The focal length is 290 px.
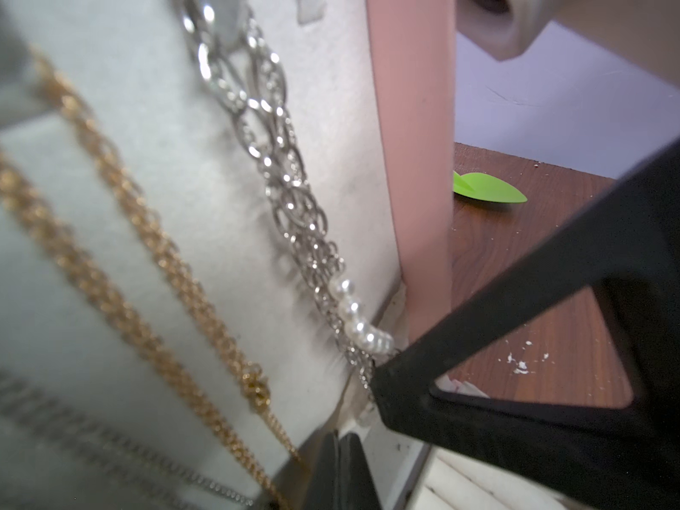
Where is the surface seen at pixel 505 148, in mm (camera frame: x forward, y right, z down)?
(520, 290, -174)

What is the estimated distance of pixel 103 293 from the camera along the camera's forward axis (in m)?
0.049

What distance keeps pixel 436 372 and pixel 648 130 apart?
58.3 centimetres

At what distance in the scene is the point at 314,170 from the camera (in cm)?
7.6

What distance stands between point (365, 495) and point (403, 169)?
8.5cm

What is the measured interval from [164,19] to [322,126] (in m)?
0.036

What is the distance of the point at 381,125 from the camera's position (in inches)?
3.46

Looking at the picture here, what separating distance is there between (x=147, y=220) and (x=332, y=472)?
7.0 cm

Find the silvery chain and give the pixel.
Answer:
(279,176)

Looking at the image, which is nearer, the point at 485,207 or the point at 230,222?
the point at 230,222

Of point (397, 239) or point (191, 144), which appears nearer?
point (191, 144)

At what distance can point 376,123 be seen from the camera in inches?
3.42

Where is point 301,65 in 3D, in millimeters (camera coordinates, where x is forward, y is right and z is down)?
(64, -8, -38)

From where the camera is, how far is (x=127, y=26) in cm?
4.2

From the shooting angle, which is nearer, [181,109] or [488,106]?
[181,109]

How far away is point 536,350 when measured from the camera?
0.236 m

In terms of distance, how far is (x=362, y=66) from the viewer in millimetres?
77

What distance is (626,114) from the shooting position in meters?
0.430
